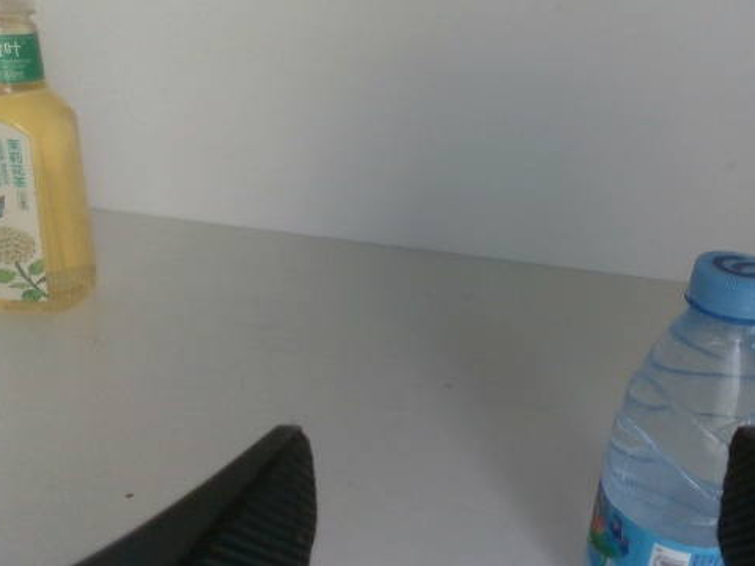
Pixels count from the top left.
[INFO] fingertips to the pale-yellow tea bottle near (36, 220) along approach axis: 337 millimeters.
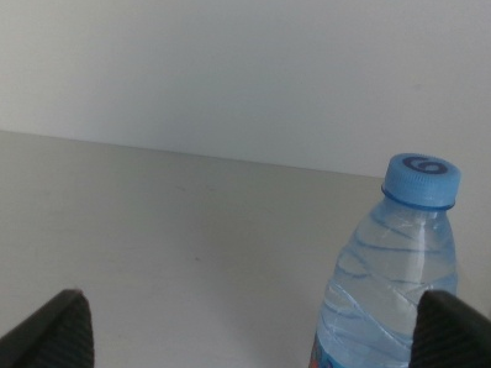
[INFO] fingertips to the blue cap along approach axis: 121 millimeters.
